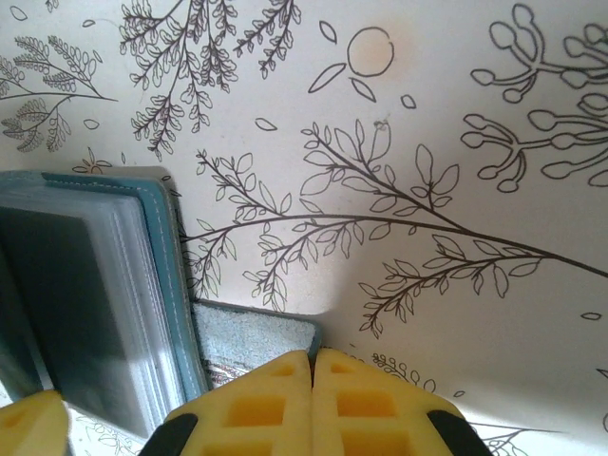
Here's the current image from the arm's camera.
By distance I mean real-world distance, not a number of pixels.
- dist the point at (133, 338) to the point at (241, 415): 0.06 meters
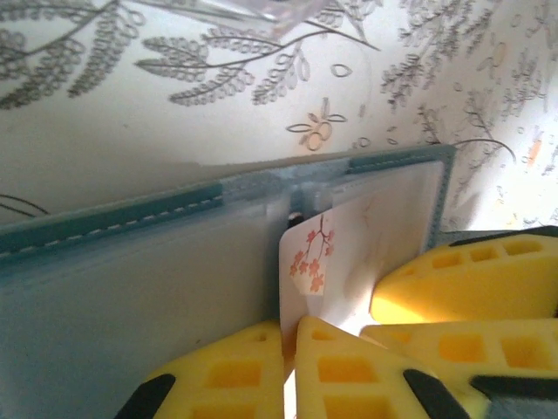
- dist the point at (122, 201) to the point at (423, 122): 0.10 meters
